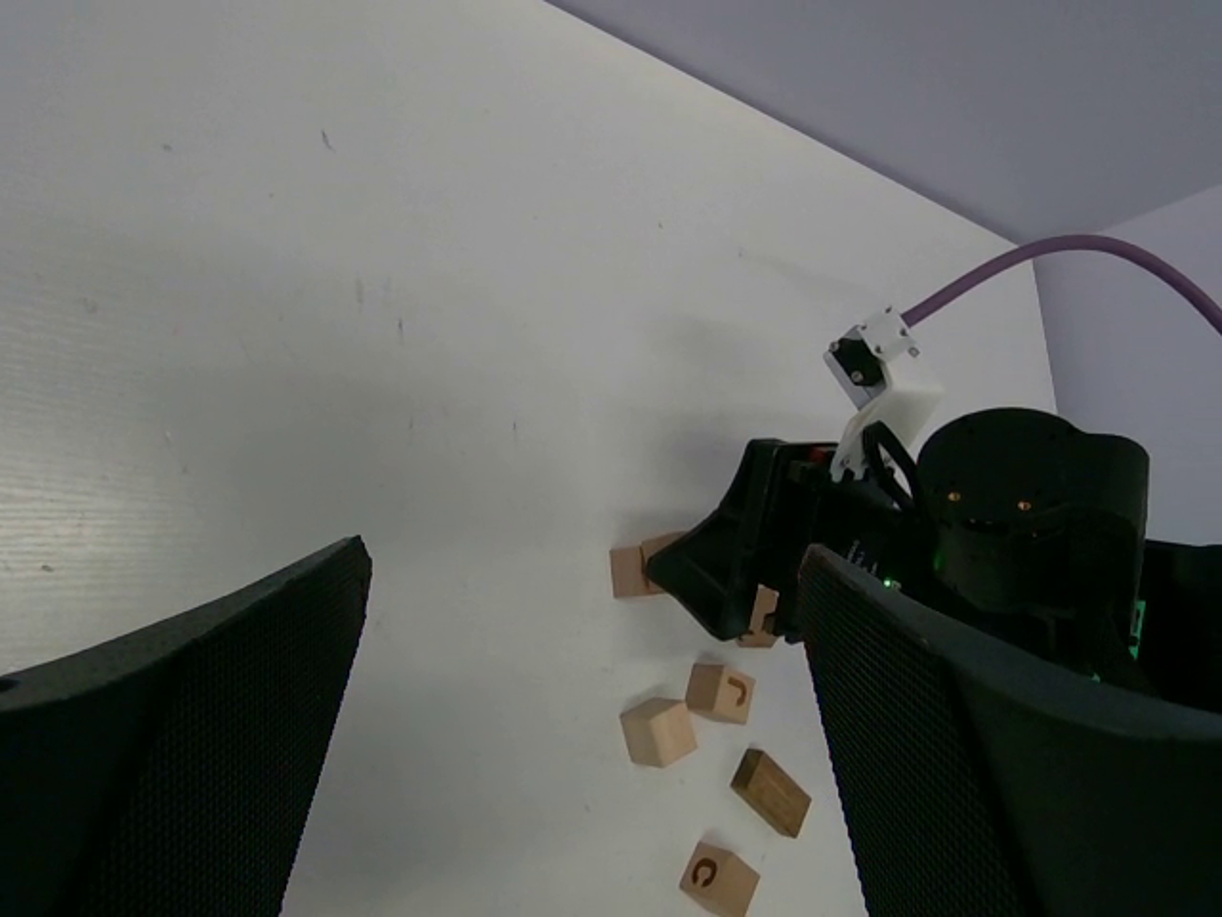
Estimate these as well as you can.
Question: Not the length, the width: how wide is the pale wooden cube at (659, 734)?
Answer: The pale wooden cube at (659, 734): about 40 mm.

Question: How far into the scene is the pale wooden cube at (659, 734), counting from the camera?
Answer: The camera is 430 mm from the pale wooden cube at (659, 734).

